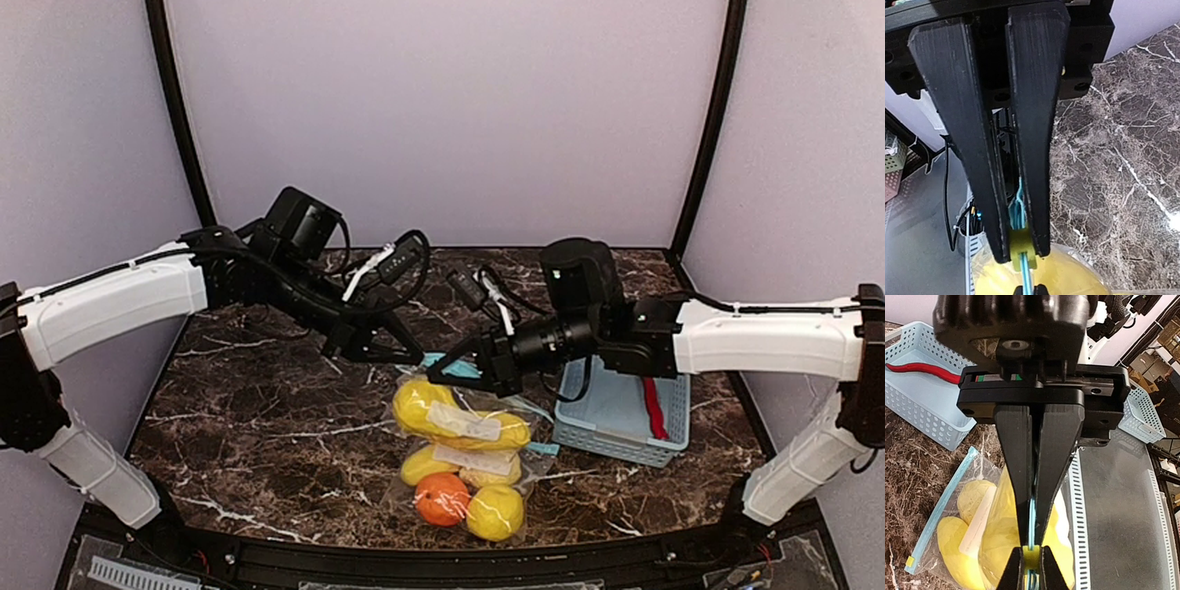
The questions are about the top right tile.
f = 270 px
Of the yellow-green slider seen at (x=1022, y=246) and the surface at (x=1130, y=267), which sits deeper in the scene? The surface at (x=1130, y=267)
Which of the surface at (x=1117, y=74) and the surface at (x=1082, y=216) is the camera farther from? The surface at (x=1117, y=74)
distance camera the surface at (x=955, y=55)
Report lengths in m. 0.074 m
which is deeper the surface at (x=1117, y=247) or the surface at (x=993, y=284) The surface at (x=1117, y=247)
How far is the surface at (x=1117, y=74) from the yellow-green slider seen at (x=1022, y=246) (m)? 0.531 m
